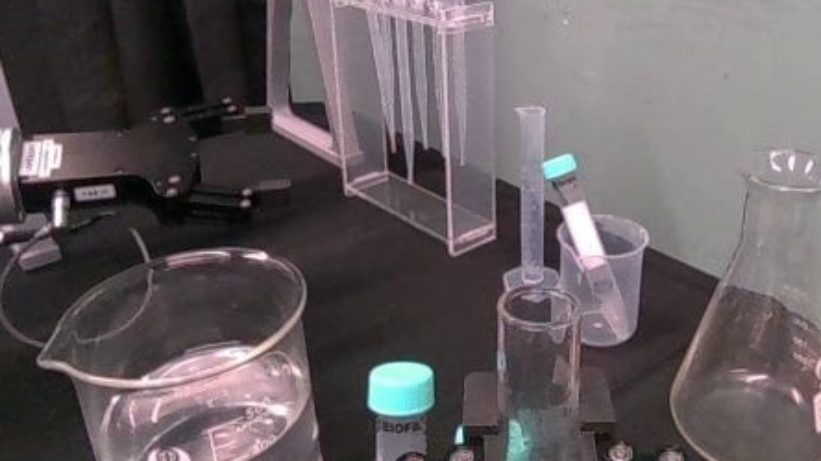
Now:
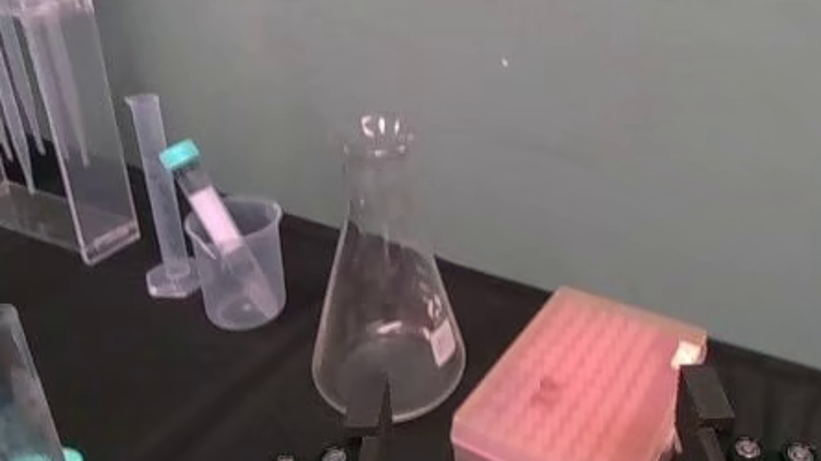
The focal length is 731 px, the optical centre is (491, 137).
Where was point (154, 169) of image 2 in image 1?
[529, 177]
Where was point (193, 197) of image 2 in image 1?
[565, 208]
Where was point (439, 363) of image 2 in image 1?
[818, 429]
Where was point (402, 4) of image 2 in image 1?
[758, 43]
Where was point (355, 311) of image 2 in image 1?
[724, 352]
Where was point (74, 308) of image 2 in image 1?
[442, 293]
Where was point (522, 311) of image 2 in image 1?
out of view
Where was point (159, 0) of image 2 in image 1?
[512, 24]
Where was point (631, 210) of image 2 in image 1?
out of view
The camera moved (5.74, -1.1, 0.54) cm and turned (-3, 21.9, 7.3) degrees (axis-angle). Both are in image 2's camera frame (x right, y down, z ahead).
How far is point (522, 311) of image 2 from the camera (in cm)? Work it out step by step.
In image 1: out of view, so can't triangulate
Depth by eye ~ 47.5 cm
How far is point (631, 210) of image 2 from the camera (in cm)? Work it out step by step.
In image 1: out of view, so can't triangulate
Depth by eye ~ 74.7 cm
